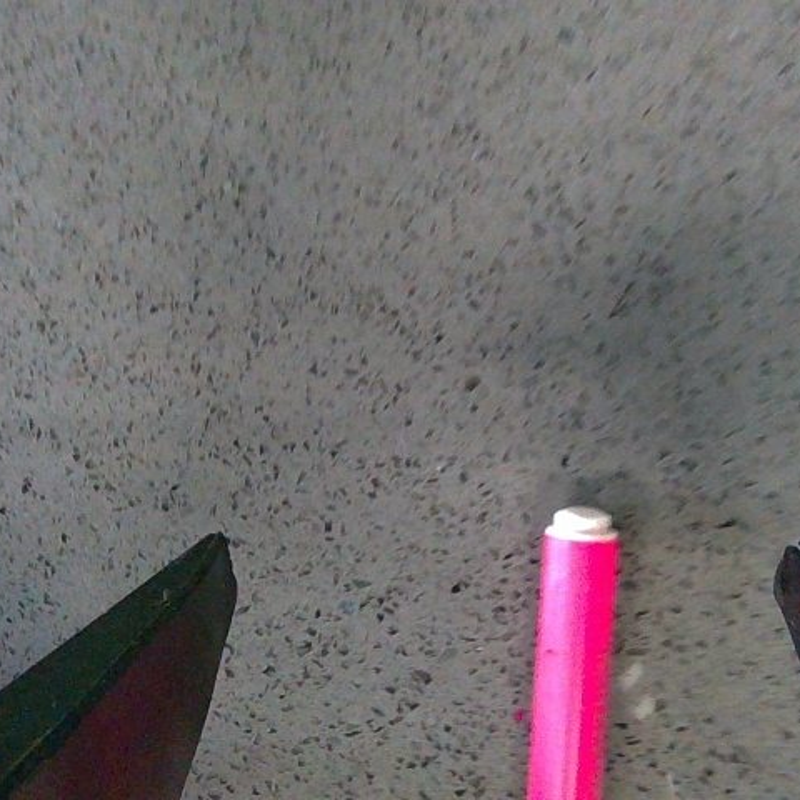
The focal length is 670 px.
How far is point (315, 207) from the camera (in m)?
0.17
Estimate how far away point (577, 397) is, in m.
0.15
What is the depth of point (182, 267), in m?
0.18
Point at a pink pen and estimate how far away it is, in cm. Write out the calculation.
Pixel: (580, 545)
Opposite edges: (537, 652), (609, 656)
Span in pixels = sqrt((609 - 537)^2 + (656 - 652)^2) = 72 px
Real span ≈ 1.5 cm
Depth = focal length * real span / span in pixels = 670 * 1.5 / 72 = 14.0 cm
